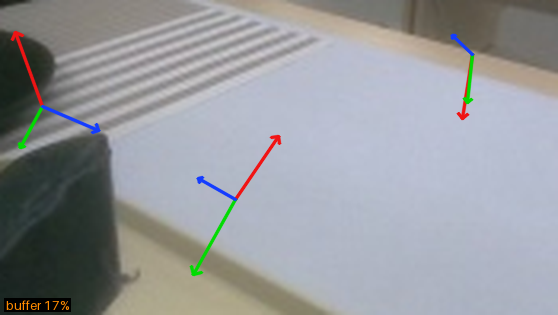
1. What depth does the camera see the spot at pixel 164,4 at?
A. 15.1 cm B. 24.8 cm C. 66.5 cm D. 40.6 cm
C
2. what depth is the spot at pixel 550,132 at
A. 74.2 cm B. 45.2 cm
B
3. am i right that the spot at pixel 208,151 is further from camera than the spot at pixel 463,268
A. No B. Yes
B
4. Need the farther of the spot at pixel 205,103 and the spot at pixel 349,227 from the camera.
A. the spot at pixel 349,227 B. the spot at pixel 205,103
B
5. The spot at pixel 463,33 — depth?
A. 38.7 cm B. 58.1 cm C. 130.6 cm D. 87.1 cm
C
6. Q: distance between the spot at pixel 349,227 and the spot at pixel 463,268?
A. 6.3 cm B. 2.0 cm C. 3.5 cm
A
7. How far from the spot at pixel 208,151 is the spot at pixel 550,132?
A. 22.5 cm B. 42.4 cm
A
